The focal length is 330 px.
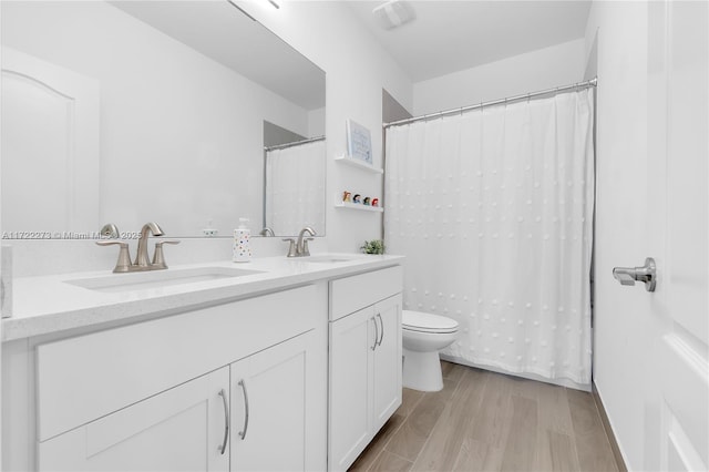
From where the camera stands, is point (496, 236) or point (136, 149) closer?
point (136, 149)

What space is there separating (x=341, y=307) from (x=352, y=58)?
185cm

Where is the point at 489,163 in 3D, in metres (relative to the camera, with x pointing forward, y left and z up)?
(2.33, -0.95, 0.51)

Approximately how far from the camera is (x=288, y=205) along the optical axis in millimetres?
1791

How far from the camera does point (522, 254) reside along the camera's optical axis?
2.21 m

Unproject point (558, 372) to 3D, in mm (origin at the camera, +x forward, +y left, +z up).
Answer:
(2121, -1309, -876)

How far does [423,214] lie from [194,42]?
1815 mm

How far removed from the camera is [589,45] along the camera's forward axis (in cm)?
225

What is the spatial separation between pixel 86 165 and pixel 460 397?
214cm

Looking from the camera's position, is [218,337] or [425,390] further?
[425,390]

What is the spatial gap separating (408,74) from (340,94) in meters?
1.27

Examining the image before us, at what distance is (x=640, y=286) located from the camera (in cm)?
119

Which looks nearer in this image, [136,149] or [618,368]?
[136,149]

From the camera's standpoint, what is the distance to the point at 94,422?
0.60m

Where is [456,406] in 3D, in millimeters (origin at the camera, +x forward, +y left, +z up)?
(1905, -590, -979)

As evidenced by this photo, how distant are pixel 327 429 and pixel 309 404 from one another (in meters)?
0.18

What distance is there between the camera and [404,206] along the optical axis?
2.66 meters

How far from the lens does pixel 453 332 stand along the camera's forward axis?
2012 mm

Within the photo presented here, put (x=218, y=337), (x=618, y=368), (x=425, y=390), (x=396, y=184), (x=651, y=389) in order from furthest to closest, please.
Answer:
1. (x=396, y=184)
2. (x=425, y=390)
3. (x=618, y=368)
4. (x=218, y=337)
5. (x=651, y=389)

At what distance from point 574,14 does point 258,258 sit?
8.78 feet

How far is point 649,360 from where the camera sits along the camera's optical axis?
0.64 m

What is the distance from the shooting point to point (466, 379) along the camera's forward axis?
7.36 ft

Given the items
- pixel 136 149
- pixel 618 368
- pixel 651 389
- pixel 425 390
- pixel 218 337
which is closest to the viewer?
pixel 651 389
